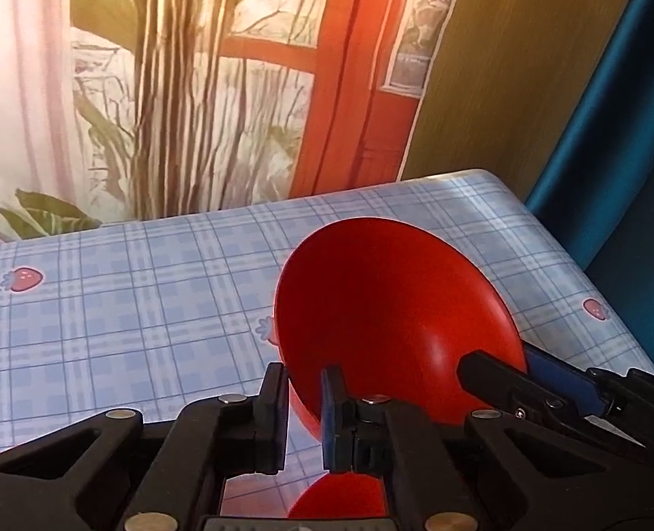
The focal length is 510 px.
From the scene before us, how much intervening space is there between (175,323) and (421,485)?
25.3 centimetres

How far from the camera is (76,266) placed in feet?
1.027

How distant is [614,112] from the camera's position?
495 mm

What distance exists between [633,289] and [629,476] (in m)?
0.432

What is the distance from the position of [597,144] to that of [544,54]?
122mm

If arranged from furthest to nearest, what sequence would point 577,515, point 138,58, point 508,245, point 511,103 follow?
point 511,103 → point 508,245 → point 138,58 → point 577,515

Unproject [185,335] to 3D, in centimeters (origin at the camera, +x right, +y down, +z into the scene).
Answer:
(-8.4, 4.2, 29.4)

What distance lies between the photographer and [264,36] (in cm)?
34.8

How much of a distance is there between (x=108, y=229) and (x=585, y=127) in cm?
51.0

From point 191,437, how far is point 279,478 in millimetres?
179

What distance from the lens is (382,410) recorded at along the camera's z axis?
0.333ft

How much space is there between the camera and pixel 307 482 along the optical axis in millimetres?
246

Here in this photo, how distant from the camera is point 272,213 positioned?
1.304 ft

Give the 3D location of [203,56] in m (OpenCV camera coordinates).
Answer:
(-0.090, -0.154, 0.348)

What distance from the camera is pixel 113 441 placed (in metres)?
0.078

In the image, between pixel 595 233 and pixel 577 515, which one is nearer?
pixel 577 515

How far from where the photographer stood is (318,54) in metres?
0.370

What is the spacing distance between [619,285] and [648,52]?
255 millimetres

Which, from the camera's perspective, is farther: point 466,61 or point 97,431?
point 466,61

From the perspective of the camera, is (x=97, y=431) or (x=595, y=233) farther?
(x=595, y=233)

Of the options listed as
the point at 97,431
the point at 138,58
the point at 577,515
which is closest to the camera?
the point at 577,515

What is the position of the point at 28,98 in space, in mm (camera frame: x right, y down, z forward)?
(-222, -124, 319)

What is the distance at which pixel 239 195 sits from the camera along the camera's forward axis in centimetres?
45.1
